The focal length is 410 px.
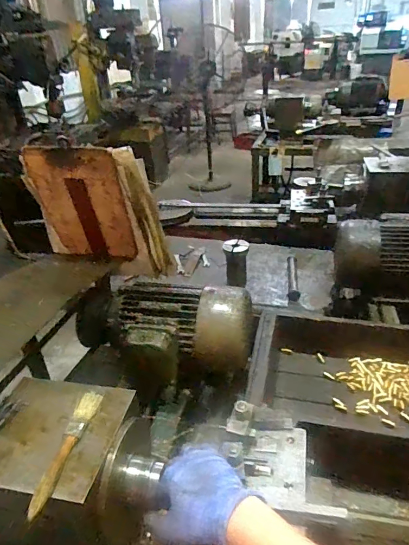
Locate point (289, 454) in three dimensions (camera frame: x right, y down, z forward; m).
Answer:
(0.115, 0.247, 0.548)

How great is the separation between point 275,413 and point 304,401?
24.8 centimetres

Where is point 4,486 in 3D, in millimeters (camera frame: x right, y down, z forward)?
(-216, 232, 438)

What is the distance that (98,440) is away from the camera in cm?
47.2

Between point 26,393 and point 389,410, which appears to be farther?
point 389,410

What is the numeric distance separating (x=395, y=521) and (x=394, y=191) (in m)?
0.929

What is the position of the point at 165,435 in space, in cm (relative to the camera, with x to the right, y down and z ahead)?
(-6.9, 29.1, 72.5)

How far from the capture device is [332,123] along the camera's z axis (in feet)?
8.727

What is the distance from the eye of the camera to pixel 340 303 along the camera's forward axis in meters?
0.963

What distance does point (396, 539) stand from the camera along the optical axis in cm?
53.1

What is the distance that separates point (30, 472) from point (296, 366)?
2.028 feet

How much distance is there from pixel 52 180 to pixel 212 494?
2.309ft

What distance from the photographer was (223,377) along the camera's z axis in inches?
37.46

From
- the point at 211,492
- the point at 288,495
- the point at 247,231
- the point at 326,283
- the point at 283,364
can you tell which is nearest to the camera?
the point at 211,492

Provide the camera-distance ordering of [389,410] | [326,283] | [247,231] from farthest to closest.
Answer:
[247,231] > [326,283] > [389,410]

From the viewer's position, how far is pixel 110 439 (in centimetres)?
47.5

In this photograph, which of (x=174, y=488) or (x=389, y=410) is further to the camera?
(x=389, y=410)

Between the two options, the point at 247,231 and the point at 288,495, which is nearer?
the point at 288,495

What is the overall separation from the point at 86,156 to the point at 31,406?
48.1 centimetres

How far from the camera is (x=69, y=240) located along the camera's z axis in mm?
973

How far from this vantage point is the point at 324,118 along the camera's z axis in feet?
8.633

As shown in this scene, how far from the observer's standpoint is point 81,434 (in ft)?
1.580

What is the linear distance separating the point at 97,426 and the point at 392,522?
0.401m
